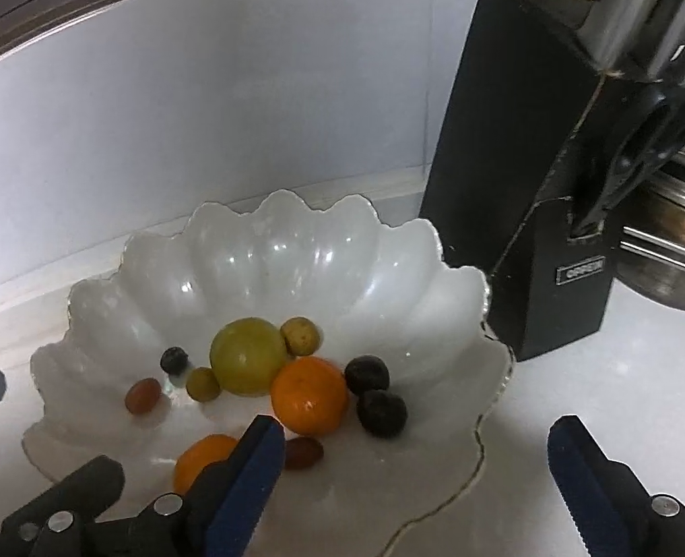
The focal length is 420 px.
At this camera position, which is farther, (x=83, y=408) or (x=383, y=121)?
(x=383, y=121)

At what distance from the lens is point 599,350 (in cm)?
26.2

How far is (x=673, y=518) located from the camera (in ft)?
0.171

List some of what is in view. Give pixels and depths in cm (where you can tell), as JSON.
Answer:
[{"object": "white scalloped bowl", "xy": [289, 259], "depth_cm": 32.0}, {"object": "black knife block", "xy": [537, 204], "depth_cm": 20.0}, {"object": "green fruit", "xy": [249, 356], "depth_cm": 23.1}, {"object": "orange", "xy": [202, 460]}]

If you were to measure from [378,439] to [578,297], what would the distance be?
0.520 ft

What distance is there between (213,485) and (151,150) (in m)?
0.283

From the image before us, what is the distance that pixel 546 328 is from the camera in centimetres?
24.9

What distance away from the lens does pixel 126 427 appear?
0.761 ft

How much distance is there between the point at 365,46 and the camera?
11.45 inches

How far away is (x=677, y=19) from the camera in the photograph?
108 mm

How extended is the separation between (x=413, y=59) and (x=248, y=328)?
0.245m

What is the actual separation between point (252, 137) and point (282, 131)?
0.024m

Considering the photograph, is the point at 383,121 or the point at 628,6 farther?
the point at 383,121

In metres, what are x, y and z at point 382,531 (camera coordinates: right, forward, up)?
(0.012, 0.142, -0.099)

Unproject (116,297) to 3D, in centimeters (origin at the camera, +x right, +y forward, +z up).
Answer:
(-16.9, 27.7, -1.1)

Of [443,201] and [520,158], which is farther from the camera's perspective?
[443,201]

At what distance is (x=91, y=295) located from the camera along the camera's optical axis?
0.262 meters

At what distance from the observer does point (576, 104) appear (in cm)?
14.8
